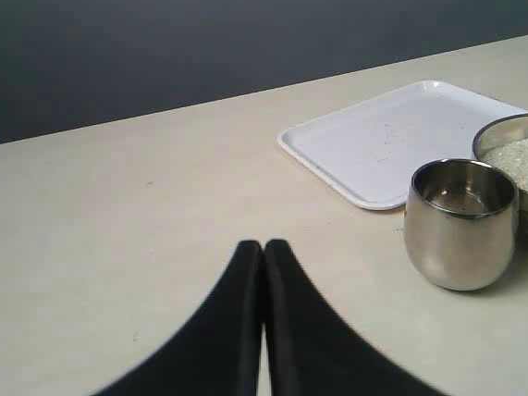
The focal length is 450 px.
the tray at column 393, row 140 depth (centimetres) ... 55
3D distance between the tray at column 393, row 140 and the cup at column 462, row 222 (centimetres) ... 25
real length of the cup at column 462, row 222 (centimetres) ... 11
